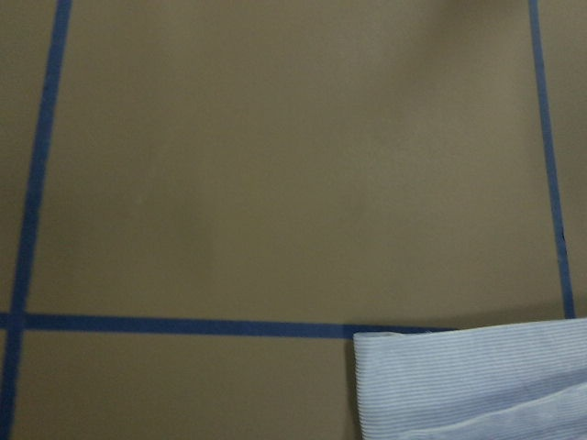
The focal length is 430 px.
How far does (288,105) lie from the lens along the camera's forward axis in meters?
0.326

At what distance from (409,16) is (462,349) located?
0.276 metres

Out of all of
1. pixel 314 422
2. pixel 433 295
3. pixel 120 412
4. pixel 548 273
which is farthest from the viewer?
pixel 548 273

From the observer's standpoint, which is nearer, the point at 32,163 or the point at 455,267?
the point at 32,163

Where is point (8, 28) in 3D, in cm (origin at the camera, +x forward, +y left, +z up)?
(29.5, 19.9, 13.5)

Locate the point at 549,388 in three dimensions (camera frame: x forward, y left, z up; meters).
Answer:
(0.319, -0.192, -0.125)

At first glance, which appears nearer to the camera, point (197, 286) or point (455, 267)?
point (197, 286)

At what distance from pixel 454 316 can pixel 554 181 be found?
0.496 feet

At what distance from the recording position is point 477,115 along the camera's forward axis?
14.11 inches

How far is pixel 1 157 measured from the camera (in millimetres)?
278

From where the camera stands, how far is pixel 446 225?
33.2 centimetres

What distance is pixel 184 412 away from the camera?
27.0 centimetres

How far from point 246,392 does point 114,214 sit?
0.483 feet

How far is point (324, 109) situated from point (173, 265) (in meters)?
0.163

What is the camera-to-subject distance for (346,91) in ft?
1.110

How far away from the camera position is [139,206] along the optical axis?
0.947 feet

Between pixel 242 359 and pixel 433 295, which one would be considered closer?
pixel 242 359

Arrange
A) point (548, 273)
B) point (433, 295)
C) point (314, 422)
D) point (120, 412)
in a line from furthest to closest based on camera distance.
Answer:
point (548, 273) → point (433, 295) → point (314, 422) → point (120, 412)

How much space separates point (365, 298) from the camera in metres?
0.307

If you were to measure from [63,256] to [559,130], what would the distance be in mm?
405

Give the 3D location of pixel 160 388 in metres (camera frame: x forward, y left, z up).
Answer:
(0.271, 0.084, -0.105)

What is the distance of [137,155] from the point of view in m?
0.295

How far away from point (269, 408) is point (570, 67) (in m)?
0.394
